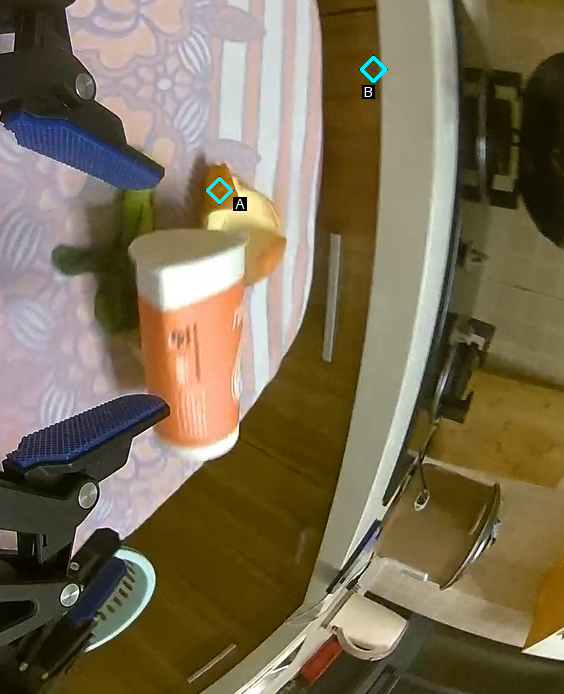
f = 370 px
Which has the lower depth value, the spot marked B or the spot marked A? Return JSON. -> {"result": "spot marked A"}
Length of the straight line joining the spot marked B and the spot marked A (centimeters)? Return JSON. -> {"result_cm": 20.1}
